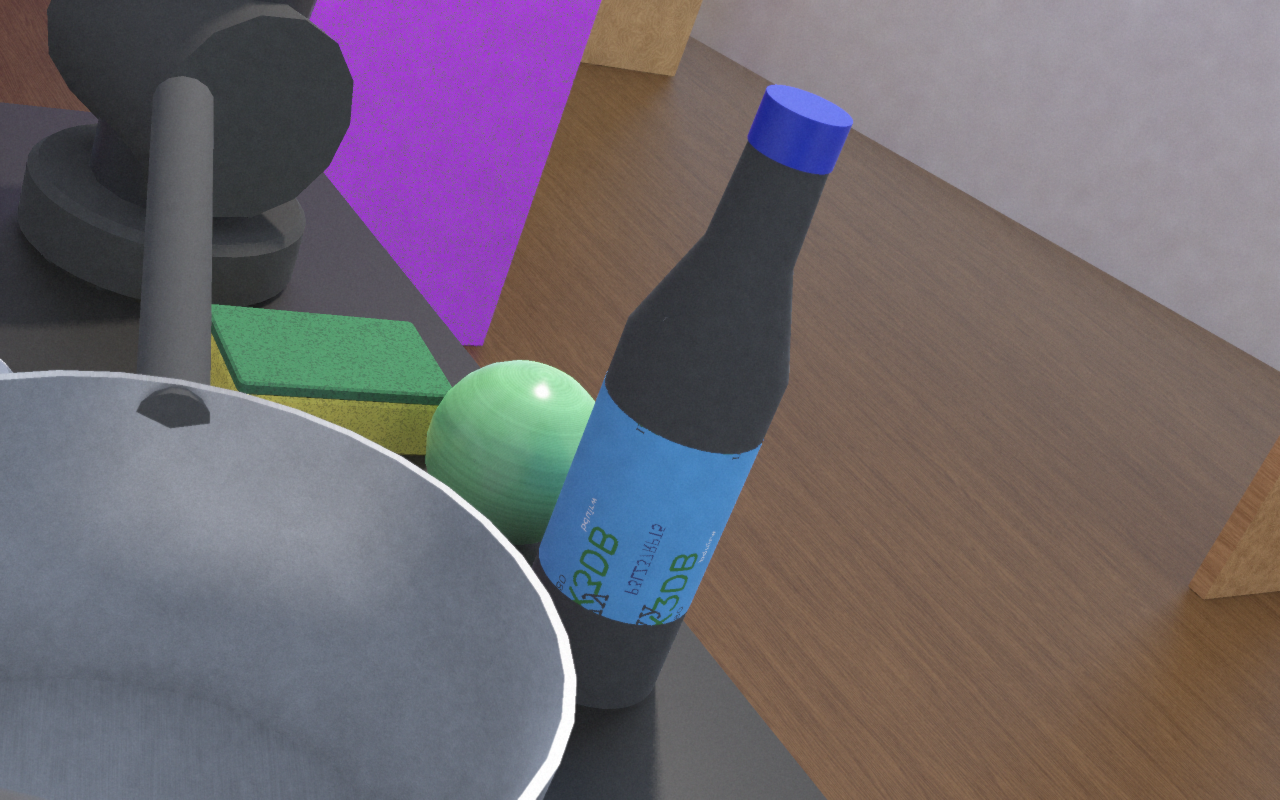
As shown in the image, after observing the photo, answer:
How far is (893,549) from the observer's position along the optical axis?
2.27 metres

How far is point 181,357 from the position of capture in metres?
0.50

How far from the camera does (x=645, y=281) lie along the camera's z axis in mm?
2770

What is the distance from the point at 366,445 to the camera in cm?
49.7

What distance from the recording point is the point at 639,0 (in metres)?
3.68

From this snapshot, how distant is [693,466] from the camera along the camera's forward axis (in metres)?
0.57

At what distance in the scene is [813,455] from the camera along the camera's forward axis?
2432 mm

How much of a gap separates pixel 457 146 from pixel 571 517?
1610 millimetres

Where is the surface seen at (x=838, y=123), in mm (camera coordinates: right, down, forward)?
(63, -88, 533)

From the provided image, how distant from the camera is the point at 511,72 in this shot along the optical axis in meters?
2.13

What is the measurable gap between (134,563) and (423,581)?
9.3cm

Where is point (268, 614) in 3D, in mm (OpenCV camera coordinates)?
(-117, 67, 527)

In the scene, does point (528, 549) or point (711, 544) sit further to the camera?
point (528, 549)

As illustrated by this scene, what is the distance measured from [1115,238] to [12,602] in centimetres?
342.5

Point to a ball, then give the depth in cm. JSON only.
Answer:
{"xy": [509, 443], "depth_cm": 64.4}

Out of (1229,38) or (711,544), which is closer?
(711,544)

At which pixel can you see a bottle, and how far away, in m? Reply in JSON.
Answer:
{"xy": [685, 411], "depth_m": 0.559}

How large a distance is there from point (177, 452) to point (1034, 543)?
2.07m

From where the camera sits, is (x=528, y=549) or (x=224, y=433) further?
(x=528, y=549)
